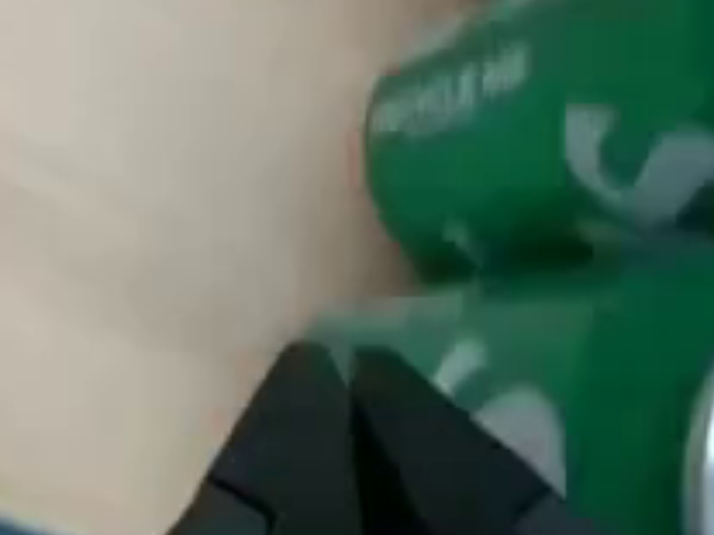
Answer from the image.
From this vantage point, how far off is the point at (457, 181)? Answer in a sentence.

The depth of the point at (457, 181) is 21.1 centimeters.

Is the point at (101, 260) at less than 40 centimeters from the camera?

Yes.

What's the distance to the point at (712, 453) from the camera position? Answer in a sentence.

From the lens, the point at (712, 453) is about 11.7 centimeters away.

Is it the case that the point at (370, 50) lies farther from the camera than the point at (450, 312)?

Yes.

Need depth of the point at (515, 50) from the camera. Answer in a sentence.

The point at (515, 50) is at a depth of 19.7 centimeters.

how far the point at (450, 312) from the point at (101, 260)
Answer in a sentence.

The actual distance between the point at (450, 312) and the point at (101, 260) is close to 7.2 centimeters.

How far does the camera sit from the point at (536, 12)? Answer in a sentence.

The distance between the camera and the point at (536, 12) comes out to 19.5 centimeters.

